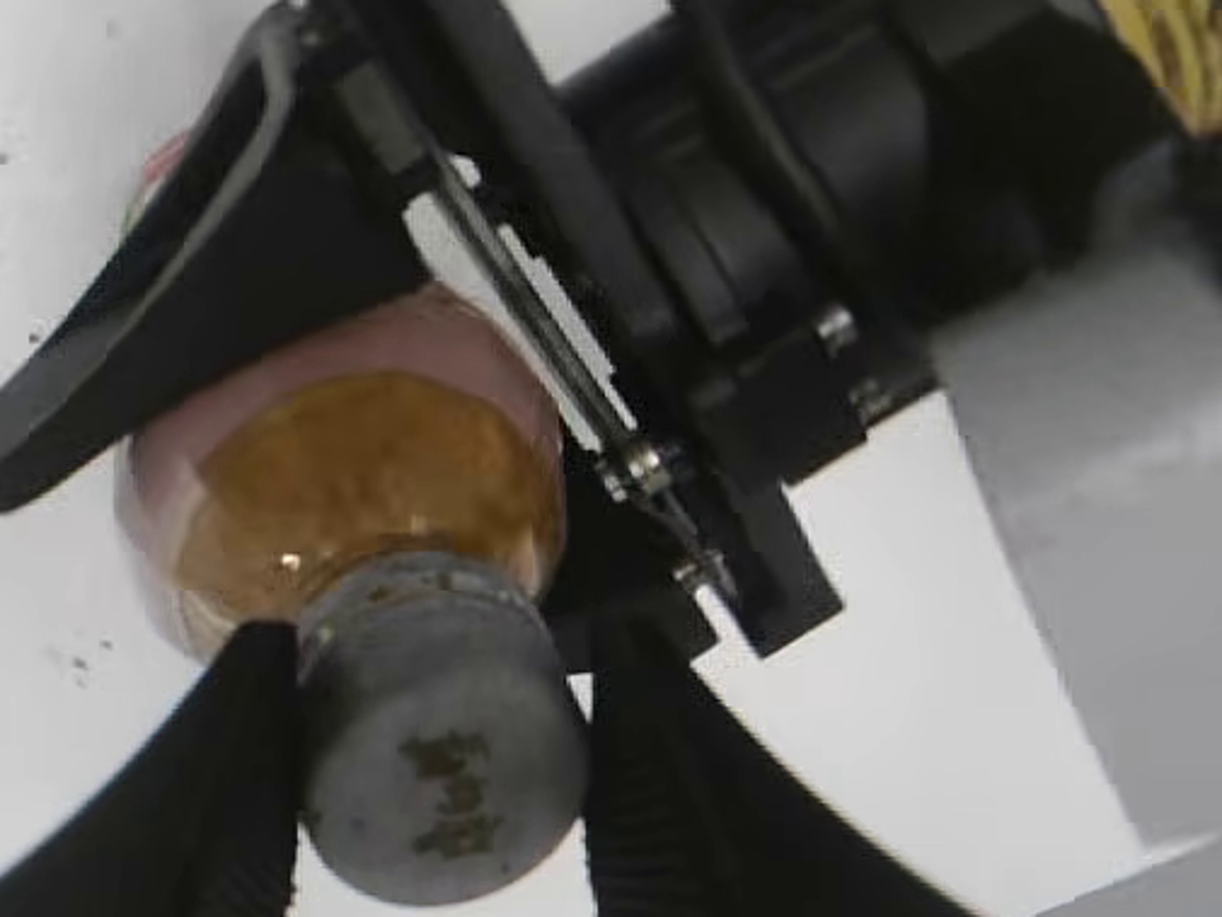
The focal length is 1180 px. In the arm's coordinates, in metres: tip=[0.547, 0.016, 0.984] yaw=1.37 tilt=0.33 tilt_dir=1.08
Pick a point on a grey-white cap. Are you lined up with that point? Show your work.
Grey-white cap: at (436, 763)
Going straight down, the gripper lands at: (449, 718)
Error right in the image: about -0.005 m
Error up in the image: about 0.006 m, after correcting for the viewing angle (in raw pixels, the point is below the landing spot)
Image right, in the arm's axes = (cos(yaw), sin(yaw)) = (cos(1.37), sin(1.37)) = (0.199, 0.980)
Image up, in the arm's axes = (-sin(yaw), cos(yaw)) = (-0.980, 0.199)
Move = error right * image right + error up * image up = -0.005 * (0.199, 0.980) + 0.006 * (-0.980, 0.199) = (-0.007, -0.004) m
Target = tip + move = (0.547, 0.016) + (-0.007, -0.004) = (0.540, 0.012) m
Length of the move = sqrt((-0.007)^2 + (-0.004)^2) = 0.008 m
Lined up (within 0.02 m)? 0.008 < 0.02, so yes
